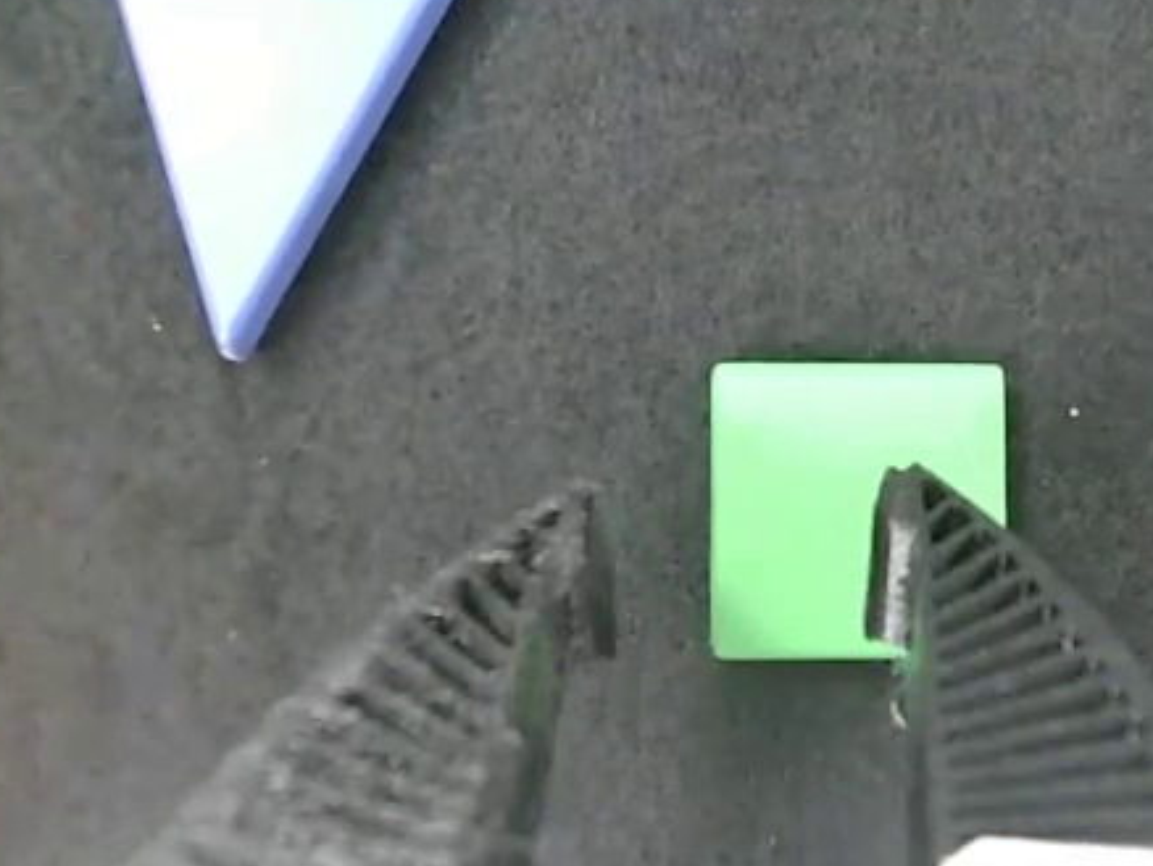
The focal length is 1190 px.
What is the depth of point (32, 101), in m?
0.154
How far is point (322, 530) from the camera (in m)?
0.150
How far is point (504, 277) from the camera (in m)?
0.153
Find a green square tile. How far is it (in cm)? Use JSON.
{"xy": [856, 461], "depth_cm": 14.4}
